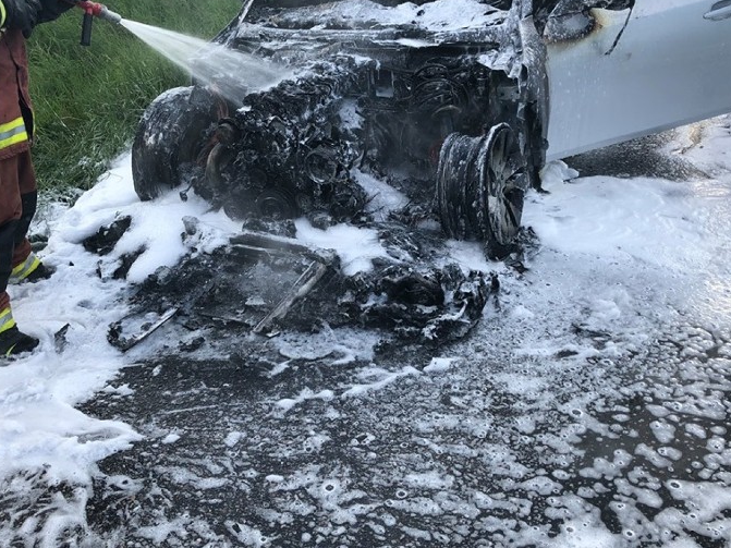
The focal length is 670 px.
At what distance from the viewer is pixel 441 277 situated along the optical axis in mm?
3194

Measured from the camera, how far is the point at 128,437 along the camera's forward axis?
105 inches

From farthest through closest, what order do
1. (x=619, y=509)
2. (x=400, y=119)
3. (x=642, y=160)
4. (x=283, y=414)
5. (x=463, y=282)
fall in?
(x=642, y=160), (x=400, y=119), (x=463, y=282), (x=283, y=414), (x=619, y=509)

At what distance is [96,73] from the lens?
20.0 ft

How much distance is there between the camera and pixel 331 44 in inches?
151

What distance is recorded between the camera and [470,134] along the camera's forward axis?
371 centimetres

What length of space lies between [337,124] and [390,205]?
546 mm

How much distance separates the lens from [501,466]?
2474mm

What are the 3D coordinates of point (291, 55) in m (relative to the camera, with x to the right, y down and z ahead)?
(-0.43, -1.28, 3.87)

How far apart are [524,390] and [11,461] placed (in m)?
2.04

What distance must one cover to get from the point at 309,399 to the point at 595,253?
74.8 inches

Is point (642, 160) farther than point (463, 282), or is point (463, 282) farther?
point (642, 160)

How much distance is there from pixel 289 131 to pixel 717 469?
2325 millimetres

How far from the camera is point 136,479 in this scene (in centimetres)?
247

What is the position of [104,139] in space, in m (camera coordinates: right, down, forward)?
(-2.09, -1.07, 5.24)

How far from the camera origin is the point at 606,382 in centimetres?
286

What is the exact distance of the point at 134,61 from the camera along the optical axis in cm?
610

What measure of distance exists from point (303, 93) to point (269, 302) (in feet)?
3.50

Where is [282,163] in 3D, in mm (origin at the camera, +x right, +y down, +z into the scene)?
(-420, -559, 3363)

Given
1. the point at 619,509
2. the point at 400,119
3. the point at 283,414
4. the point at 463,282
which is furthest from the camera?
the point at 400,119

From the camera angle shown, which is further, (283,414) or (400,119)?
(400,119)

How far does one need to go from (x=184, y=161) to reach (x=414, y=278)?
5.31 ft

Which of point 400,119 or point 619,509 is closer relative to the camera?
point 619,509
